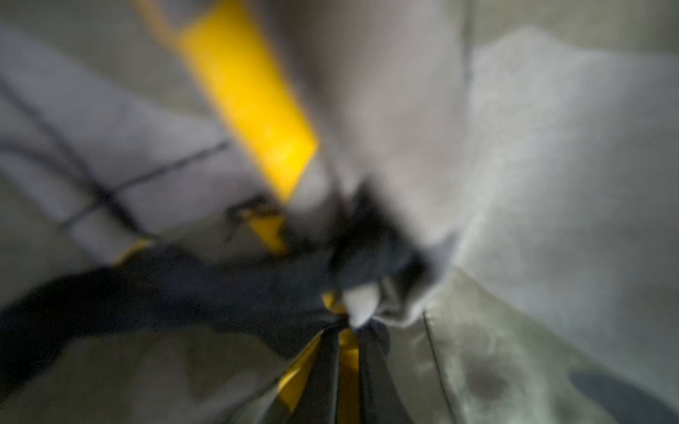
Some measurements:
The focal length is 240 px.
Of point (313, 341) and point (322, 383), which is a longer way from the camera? point (313, 341)
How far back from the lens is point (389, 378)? 6.8 cm
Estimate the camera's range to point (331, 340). 8.4 cm
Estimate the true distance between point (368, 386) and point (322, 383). 1.3 cm
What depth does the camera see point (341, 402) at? 8.1 cm
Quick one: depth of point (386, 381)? 6.7 cm
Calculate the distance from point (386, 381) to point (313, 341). 3.1 cm
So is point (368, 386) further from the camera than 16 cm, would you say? no
